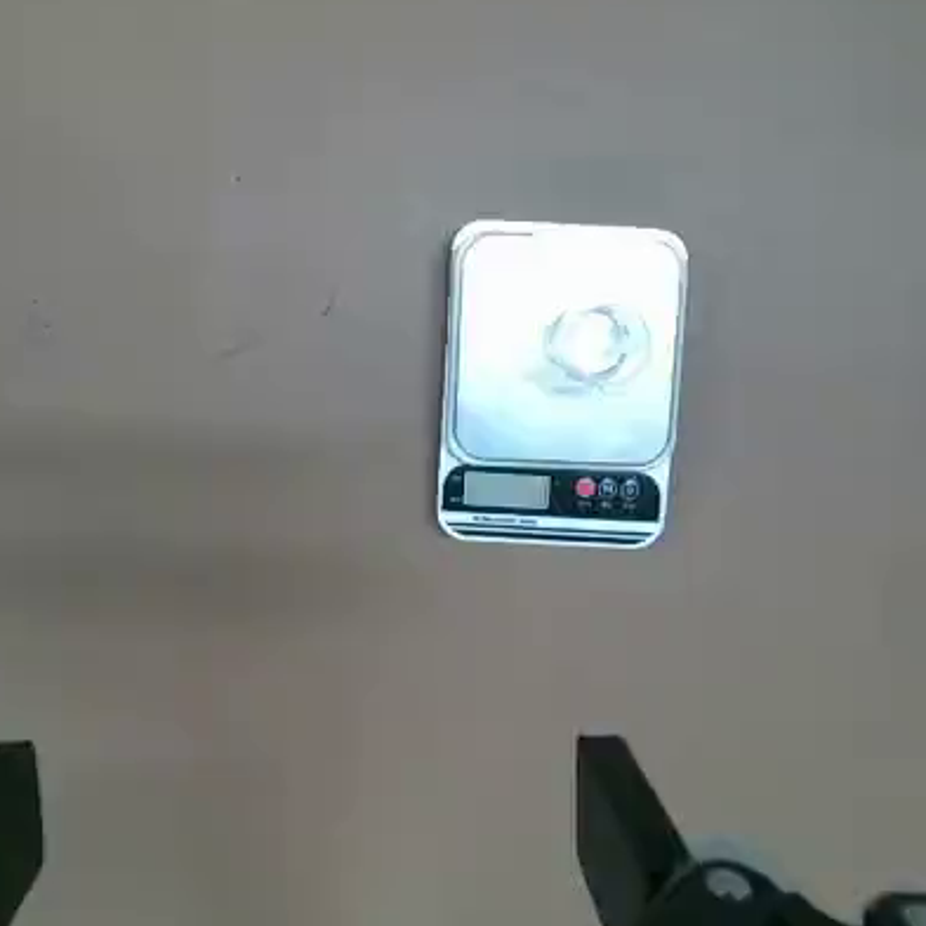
[request] How far should the end effector advance along its axis to be level with the scale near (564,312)? A rough figure will do.
[reply] Still 0.42m.
[request] camera view, up or down, to get the fingers pointed at the scale
[reply] Shift up.
[request] In the photo, does the scale appear to the left of the hand?
[reply] no
